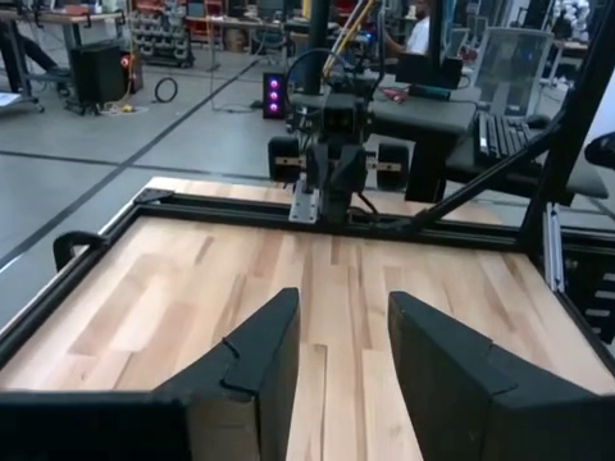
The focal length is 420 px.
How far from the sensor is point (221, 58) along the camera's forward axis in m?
5.086

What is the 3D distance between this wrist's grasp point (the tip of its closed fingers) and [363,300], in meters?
0.519

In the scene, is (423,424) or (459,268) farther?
(459,268)

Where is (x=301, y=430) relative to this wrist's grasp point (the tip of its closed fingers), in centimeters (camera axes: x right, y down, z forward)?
(-1.6, 18.7, 31.5)

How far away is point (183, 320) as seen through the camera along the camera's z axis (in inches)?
21.30

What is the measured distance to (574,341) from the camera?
0.569 meters

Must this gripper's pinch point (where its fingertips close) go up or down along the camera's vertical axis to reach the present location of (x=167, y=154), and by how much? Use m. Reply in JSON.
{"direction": "up", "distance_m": 0.607}

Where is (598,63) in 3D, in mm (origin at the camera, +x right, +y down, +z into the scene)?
(424, -243, 599)

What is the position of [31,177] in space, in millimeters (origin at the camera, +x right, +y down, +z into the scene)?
(-1885, -363, 2809)

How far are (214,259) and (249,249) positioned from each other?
0.212ft

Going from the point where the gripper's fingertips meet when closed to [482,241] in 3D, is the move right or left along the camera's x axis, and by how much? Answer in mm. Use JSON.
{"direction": "right", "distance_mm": 309}

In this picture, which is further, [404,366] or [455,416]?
[404,366]

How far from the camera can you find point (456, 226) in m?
0.784

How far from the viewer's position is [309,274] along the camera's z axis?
65.9 centimetres

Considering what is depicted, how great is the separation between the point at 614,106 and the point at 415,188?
314.5 centimetres

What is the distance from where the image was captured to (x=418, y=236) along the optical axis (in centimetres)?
75.3

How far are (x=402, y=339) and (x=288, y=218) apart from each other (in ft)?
2.158

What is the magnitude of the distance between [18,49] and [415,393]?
178.28 inches

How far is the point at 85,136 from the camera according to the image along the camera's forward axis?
337.8 centimetres

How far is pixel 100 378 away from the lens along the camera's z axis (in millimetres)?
448

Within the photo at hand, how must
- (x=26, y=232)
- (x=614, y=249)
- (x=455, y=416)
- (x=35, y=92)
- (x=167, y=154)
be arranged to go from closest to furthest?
(x=455, y=416) → (x=614, y=249) → (x=26, y=232) → (x=167, y=154) → (x=35, y=92)

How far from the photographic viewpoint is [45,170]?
9.623 ft

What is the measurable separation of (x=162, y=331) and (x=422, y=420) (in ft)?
1.614

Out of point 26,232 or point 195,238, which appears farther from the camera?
point 26,232

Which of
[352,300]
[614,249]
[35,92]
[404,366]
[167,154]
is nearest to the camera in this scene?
[404,366]

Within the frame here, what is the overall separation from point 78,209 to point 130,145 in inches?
38.63

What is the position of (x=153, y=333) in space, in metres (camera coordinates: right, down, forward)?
(-0.193, 0.129, 0.515)
